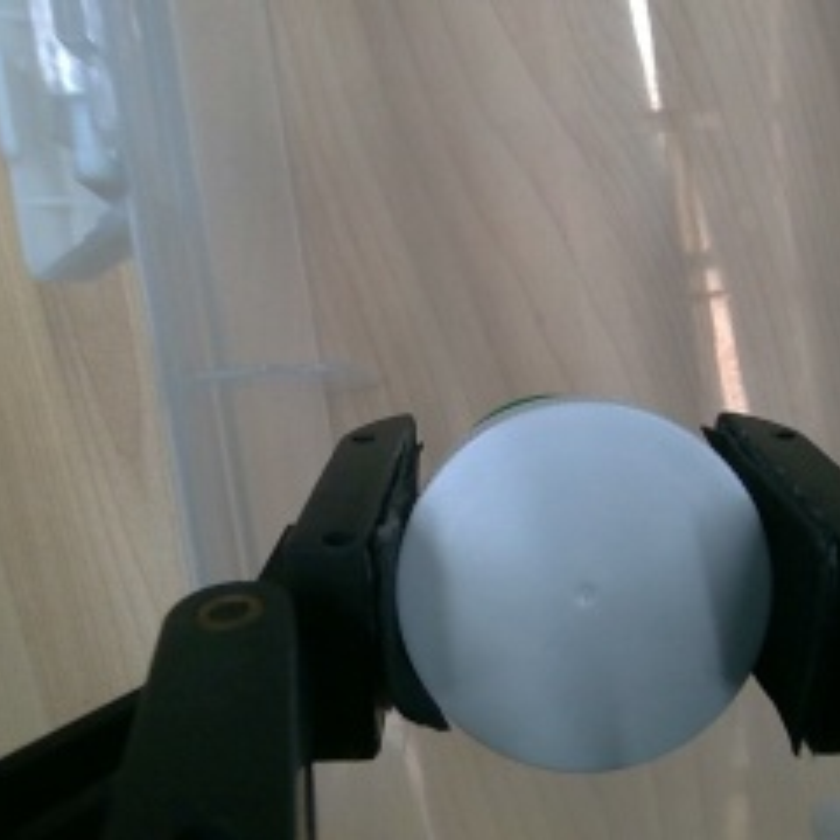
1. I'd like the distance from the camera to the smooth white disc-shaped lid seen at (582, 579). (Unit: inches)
Estimated at 2.9 inches.
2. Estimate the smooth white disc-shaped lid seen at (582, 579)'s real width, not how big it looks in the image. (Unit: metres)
Around 0.037 metres across.
